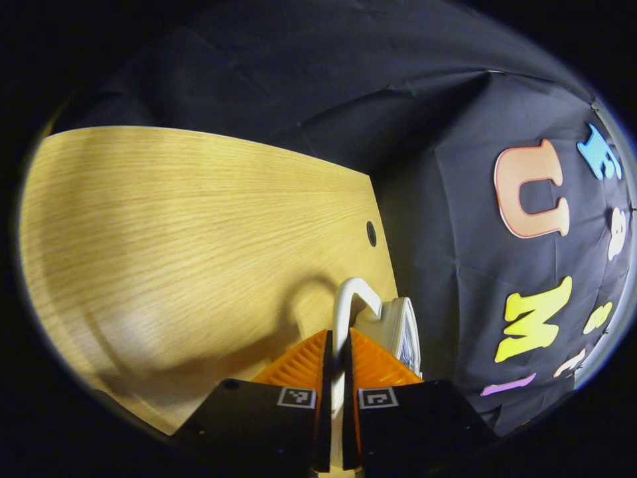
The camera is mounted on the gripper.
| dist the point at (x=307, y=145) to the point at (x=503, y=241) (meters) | 0.606 |
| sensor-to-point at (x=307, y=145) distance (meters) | 0.529 |
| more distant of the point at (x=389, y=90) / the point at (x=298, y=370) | point at (x=389, y=90) |
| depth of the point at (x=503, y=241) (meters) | 0.385 |
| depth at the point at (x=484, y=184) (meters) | 0.384 |
